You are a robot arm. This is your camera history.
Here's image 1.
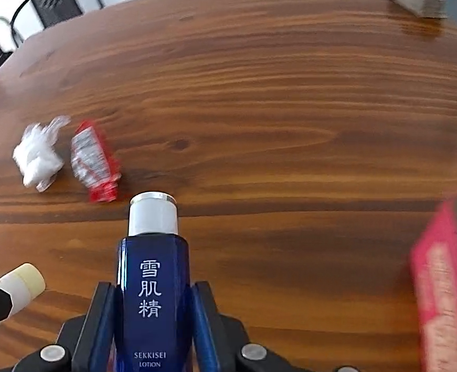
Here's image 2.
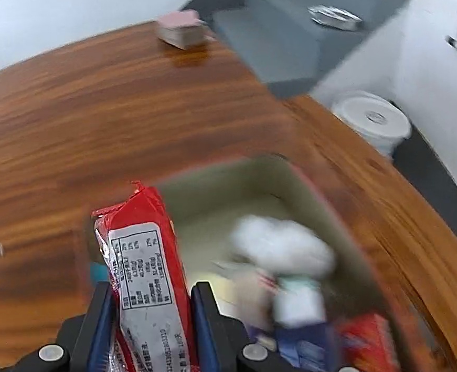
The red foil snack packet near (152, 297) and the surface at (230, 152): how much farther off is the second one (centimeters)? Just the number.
25.5
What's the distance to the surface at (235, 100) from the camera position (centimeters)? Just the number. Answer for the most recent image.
43.1
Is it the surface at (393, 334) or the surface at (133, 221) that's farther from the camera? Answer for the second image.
surface at (393, 334)
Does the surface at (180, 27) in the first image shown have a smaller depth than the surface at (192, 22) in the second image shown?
Yes.
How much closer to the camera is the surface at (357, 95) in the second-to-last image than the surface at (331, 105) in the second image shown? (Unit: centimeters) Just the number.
100.0
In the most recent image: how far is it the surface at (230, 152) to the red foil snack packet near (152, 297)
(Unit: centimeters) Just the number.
26.7
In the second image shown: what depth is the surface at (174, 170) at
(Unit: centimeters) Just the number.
34.2
